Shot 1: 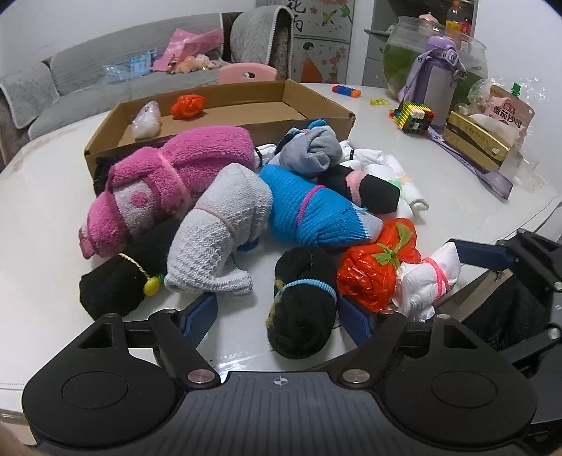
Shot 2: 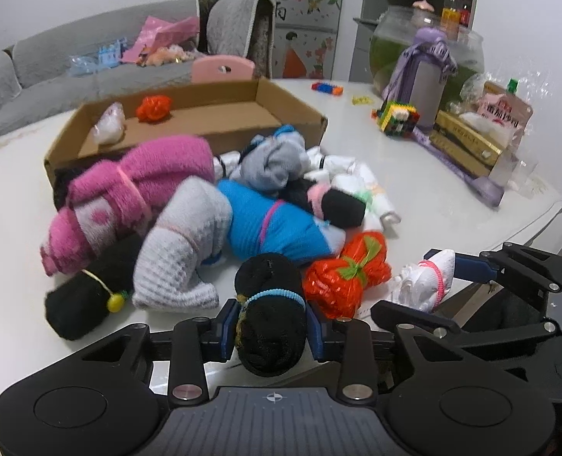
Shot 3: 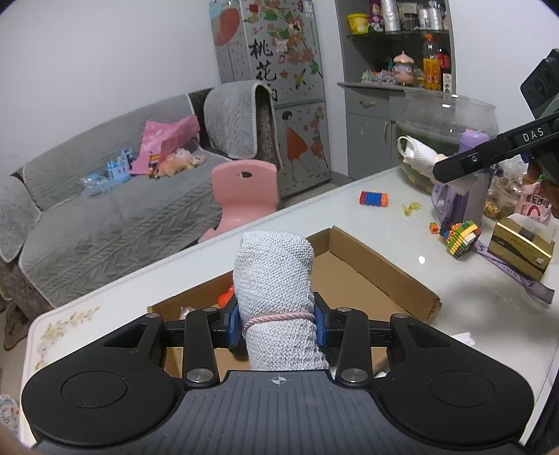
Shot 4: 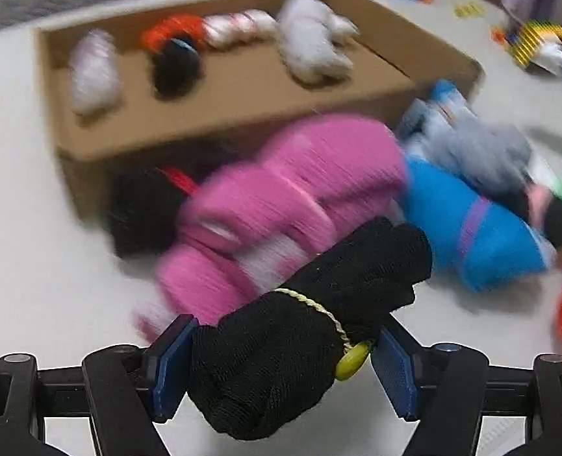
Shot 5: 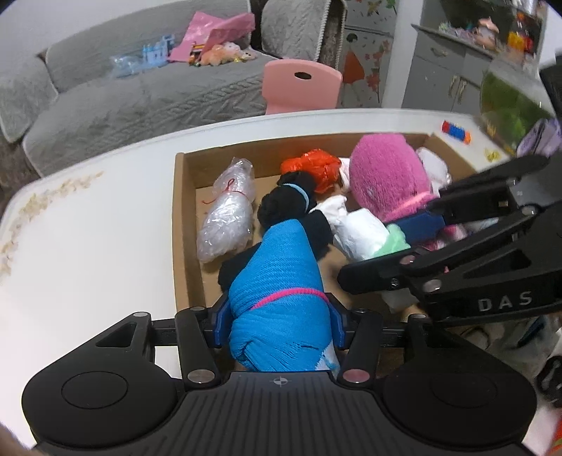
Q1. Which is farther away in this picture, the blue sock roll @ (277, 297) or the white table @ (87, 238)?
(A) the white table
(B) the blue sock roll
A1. A

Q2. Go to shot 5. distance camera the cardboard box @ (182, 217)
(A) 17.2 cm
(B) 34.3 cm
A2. A

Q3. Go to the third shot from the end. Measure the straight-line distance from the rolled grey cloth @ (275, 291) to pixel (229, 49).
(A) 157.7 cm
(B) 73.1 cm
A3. A

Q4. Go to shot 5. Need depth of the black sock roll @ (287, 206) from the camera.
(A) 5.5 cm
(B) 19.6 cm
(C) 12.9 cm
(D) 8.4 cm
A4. B

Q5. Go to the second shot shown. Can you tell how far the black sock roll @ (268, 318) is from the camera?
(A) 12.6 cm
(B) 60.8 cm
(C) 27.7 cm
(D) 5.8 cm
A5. A

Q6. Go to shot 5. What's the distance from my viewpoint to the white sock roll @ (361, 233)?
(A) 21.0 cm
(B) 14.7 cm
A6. B

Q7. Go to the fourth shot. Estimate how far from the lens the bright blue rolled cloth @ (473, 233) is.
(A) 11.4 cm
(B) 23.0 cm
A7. B

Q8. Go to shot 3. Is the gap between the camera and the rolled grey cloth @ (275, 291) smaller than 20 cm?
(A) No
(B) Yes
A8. B

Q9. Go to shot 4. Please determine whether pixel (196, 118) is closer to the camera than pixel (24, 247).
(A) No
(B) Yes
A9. A

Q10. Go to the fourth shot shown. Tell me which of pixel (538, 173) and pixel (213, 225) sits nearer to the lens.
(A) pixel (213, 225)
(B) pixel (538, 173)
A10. A

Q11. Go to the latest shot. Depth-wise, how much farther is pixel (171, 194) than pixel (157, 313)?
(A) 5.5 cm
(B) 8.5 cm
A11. B

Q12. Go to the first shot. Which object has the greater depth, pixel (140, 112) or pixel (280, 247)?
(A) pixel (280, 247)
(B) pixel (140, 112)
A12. B

